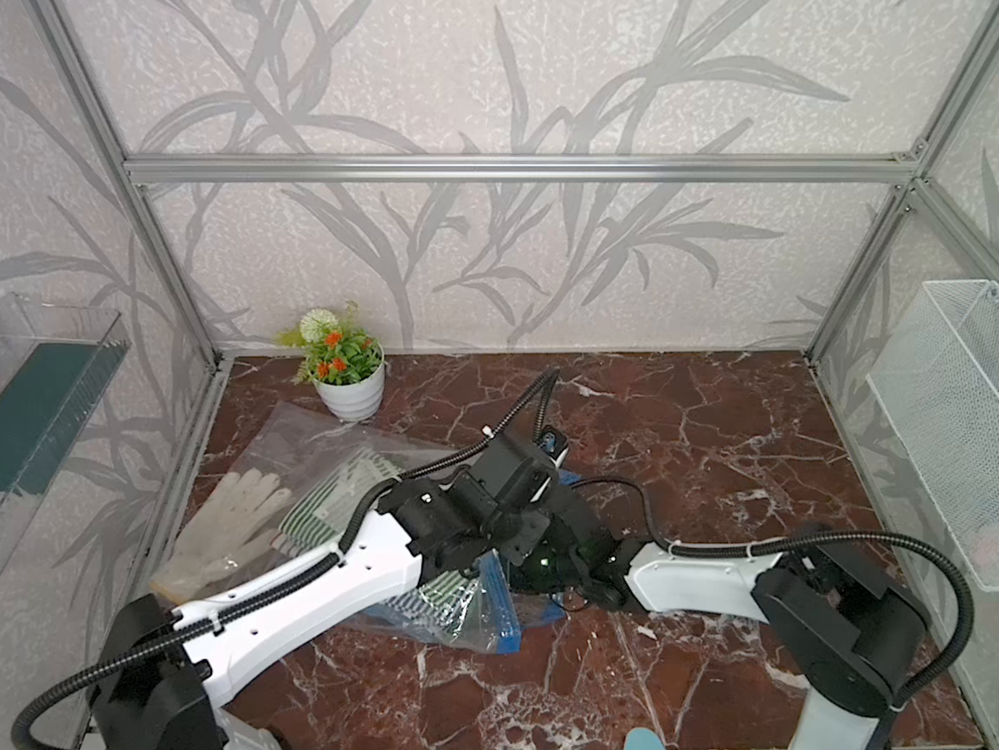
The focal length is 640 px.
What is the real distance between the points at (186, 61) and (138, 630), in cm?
77.7
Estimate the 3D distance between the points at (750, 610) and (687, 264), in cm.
73.6
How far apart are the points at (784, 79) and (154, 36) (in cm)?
85.2
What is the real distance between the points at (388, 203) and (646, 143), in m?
0.411
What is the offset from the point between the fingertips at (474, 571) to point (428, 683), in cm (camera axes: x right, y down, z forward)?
-6.0, 13.9, -4.3
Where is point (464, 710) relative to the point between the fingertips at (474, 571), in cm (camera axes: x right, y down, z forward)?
-1.2, 16.6, -6.2
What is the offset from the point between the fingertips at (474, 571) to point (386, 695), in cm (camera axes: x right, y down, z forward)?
-11.5, 15.0, -5.0
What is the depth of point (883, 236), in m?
1.038
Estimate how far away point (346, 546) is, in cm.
50.4
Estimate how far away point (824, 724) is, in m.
0.570
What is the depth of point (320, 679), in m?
0.852
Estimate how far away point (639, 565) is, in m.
0.666
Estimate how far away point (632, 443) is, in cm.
110.4
